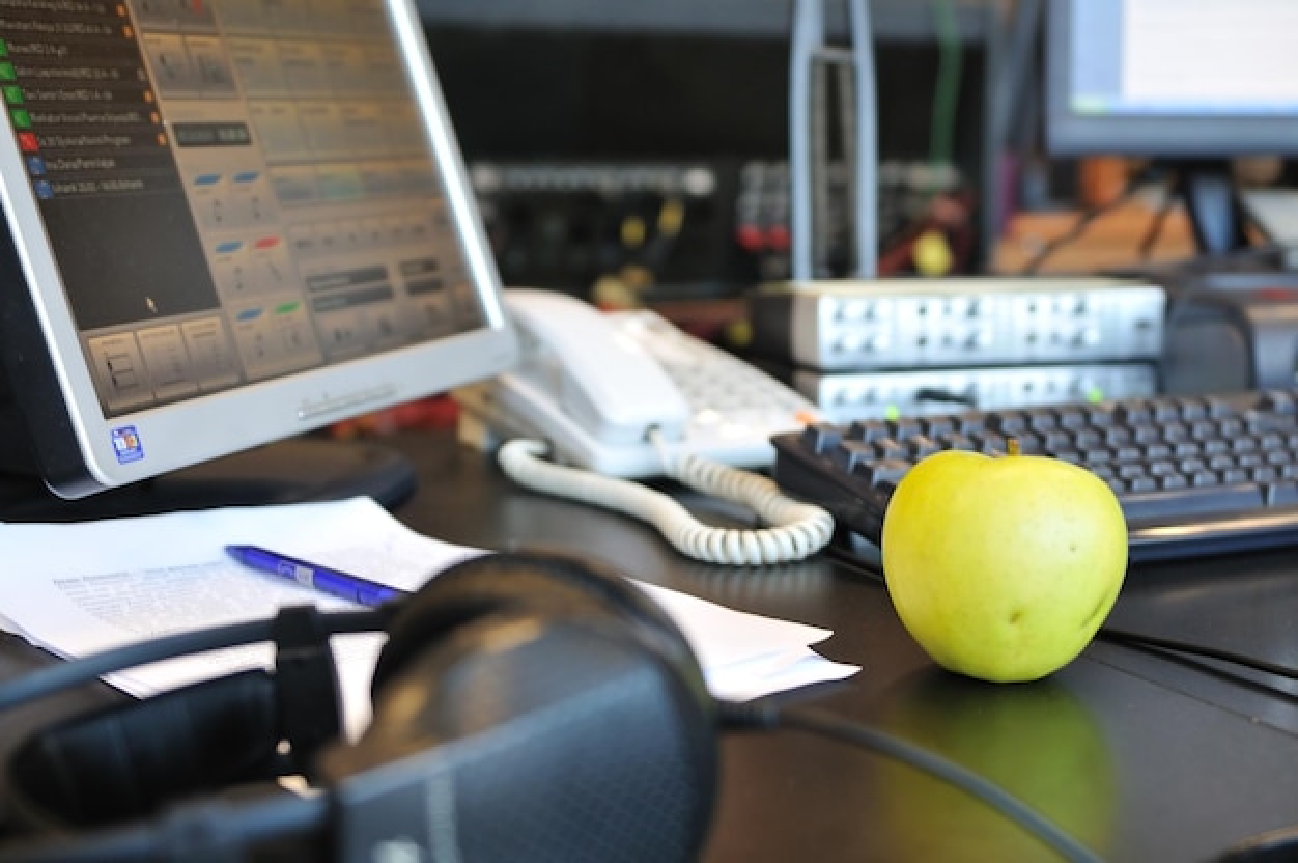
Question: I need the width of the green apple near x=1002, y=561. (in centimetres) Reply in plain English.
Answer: I'd estimate 7.8 centimetres.

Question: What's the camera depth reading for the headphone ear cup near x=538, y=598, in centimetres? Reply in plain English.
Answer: Roughly 57.1 centimetres.

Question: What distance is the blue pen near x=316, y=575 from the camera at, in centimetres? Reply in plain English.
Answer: Maybe 82.2 centimetres.

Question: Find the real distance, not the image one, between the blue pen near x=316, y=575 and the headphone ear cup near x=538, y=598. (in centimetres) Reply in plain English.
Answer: roughly 26.7 centimetres

